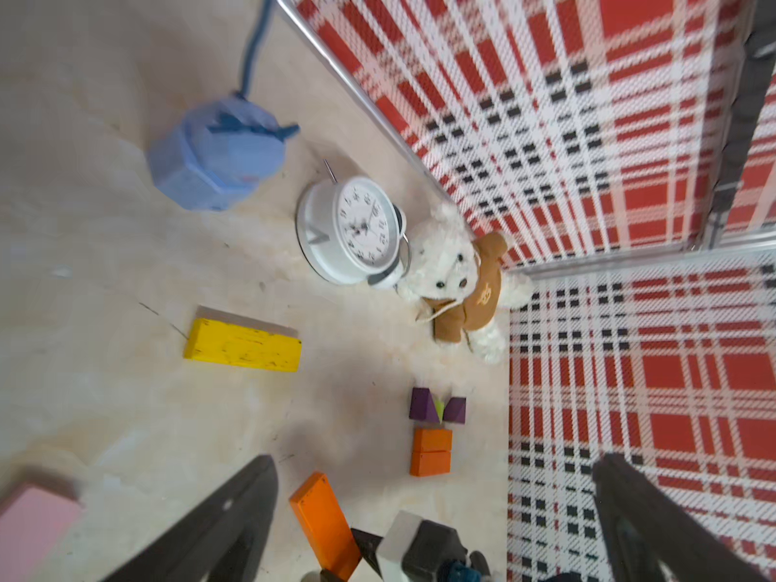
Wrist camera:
How far forward of the tool tip is the lime stub seen at [439, 410], along the tool axis?
[A] 12 in
[B] 6 in
=> [A]
